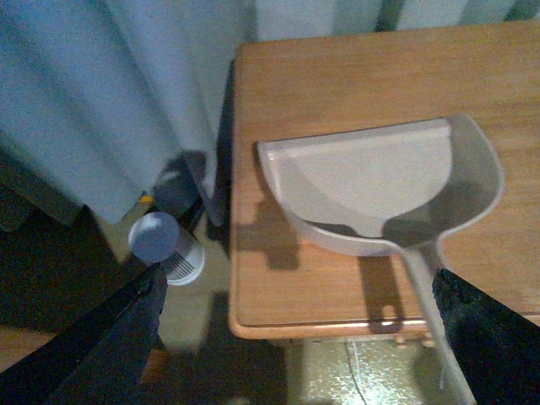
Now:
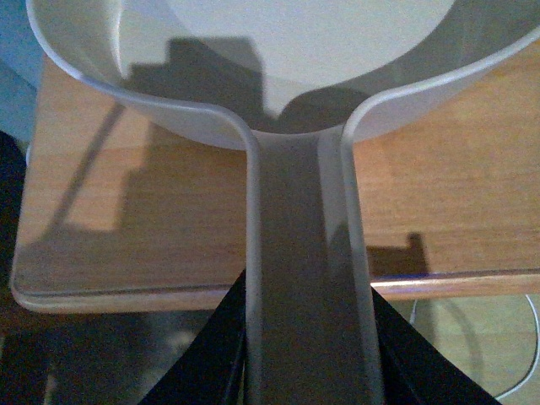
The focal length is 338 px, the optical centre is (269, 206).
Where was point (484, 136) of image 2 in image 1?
[486, 242]
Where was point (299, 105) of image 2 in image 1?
[389, 225]
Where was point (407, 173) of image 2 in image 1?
[449, 261]
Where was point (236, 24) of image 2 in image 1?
[350, 181]
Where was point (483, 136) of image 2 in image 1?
[485, 242]
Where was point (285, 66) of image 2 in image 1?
[379, 204]
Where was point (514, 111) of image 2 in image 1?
[499, 230]
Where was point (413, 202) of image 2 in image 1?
hidden
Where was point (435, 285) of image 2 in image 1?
hidden
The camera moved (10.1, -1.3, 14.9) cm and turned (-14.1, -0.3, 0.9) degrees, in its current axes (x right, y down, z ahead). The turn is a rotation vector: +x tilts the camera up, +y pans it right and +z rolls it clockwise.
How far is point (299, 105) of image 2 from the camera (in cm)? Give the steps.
In image 1: (389, 225)
Lens distortion: small
Corrected for the turn = (389, 225) rotated by (14.1, 0.3, -0.9) degrees = (393, 139)
Shift in x = 393 − 299 = 94 px
Pixels from centre = 393 − 269 = 124 px
Depth = (focal length × move right − pixels from centre × move ahead) / shift = (338 × 10.1 − 124 × 14.9) / 94 = (3413.8 − 1847.6) / 94 = 1566.2 / 94 = 16.7 cm
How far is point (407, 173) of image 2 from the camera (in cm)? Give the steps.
In image 1: (449, 261)
Lens distortion: small
Corrected for the turn = (449, 261) rotated by (14.1, 0.3, -0.9) degrees = (450, 174)
Shift in x = 450 − 407 = 43 px
Pixels from centre = 450 − 269 = 181 px
Depth = (focal length × move right − pixels from centre × move ahead) / shift = (338 × 10.1 − 181 × 14.9) / 43 = (3413.8 − 2696.9) / 43 = 716.9 / 43 = 16.7 cm
